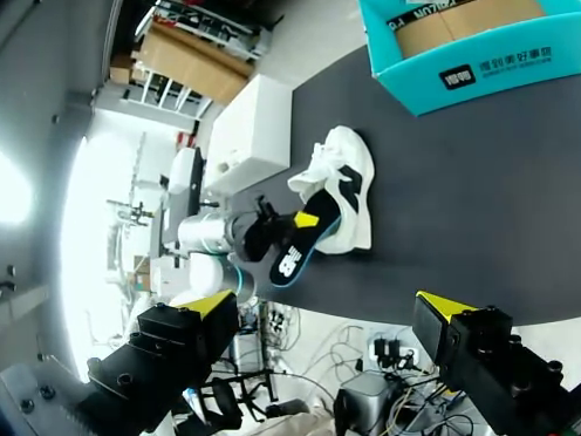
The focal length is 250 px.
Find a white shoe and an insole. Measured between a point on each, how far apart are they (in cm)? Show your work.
White shoe: at (342, 169), depth ≈ 49.8 cm
Insole: at (319, 218), depth ≈ 46.2 cm
Difference in the image plane ≈ 10.8 cm
Depth difference = 49.8 - 46.2 = 3.6 cm
Total distance = √(difference in the image plane² + depth difference²) = √(10.8² + 3.6²) = 11.4 cm
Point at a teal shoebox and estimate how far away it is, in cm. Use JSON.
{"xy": [441, 52], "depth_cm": 28.1}
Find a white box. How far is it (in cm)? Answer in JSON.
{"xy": [264, 110], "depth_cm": 69.1}
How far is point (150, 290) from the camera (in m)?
3.338
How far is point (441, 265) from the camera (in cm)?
39.7
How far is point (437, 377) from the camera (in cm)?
86.2
